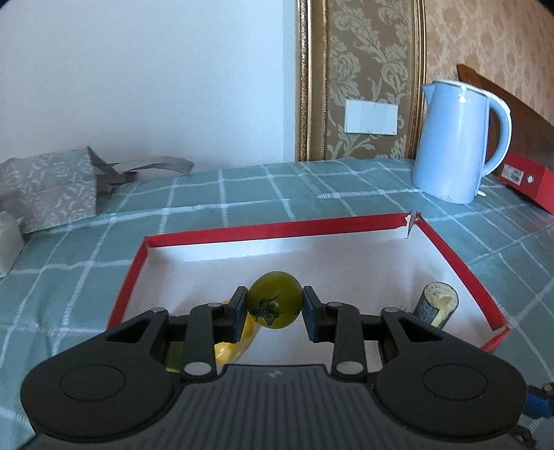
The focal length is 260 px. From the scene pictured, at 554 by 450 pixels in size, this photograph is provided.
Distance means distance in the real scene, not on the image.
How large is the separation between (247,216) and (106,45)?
0.60 m

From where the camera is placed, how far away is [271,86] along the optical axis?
60.8 centimetres

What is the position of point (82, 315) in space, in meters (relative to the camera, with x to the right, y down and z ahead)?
(-0.193, 0.085, 0.197)

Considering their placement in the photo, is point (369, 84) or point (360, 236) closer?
point (360, 236)

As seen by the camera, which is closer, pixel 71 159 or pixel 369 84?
pixel 71 159

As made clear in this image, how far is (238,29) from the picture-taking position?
0.51m

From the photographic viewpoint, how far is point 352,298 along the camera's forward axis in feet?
0.75

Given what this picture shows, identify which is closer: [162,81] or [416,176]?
[416,176]

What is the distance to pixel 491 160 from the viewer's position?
38.3cm

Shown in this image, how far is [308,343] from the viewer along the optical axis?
189 mm

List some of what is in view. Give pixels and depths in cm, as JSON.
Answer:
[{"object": "red tray", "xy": [461, 263], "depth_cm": 21.1}, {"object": "green tomato", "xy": [275, 299], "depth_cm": 12.9}]

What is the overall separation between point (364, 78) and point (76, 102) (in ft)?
2.53

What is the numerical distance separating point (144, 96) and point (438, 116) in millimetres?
670

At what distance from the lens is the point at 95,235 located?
0.32 metres

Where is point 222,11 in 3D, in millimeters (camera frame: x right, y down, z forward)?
(-132, -554, 468)

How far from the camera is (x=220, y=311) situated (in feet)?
0.33

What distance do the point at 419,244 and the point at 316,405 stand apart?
11.27 inches

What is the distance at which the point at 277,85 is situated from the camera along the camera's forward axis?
610mm
